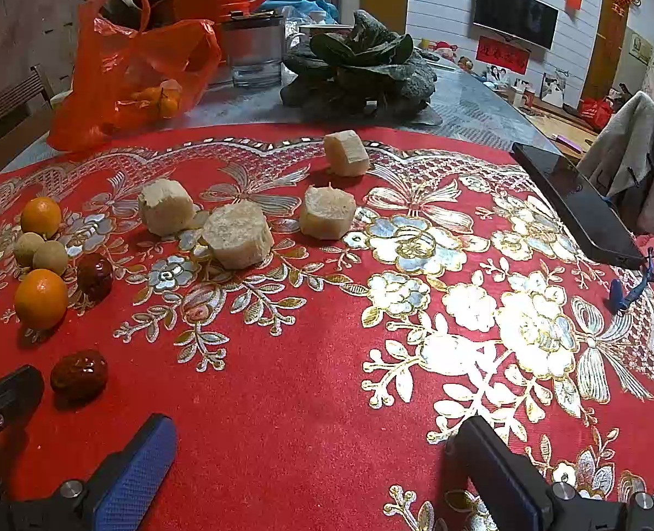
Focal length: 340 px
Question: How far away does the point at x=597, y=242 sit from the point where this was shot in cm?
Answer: approx. 18.4 centimeters

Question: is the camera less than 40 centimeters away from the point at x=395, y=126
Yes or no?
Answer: yes

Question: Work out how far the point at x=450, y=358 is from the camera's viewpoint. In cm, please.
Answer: approx. 12.7 centimeters

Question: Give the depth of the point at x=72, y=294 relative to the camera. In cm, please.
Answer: approx. 14.9 centimeters

